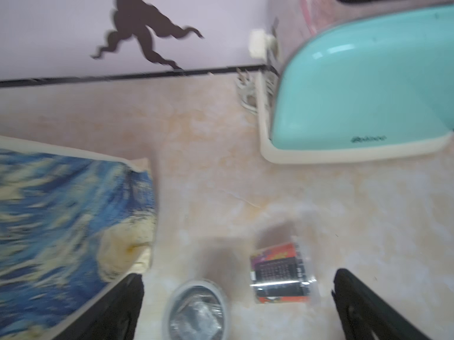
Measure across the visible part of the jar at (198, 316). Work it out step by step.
True size ≈ 6.8 cm
Edge pixels: (163, 316), (229, 316)
Size in the image = 229 − 163 = 66 px
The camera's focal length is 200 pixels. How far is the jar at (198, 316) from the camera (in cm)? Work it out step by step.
Distance = focal length × true size ÷ size in the image = 200 × 6.8 ÷ 66 = 20.6 cm
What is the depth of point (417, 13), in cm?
16.5
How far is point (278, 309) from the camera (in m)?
0.249
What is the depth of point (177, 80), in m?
0.434
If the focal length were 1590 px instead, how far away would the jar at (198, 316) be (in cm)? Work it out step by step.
Distance = focal length × true size ÷ size in the image = 1590 × 6.8 ÷ 66 = 163.8 cm
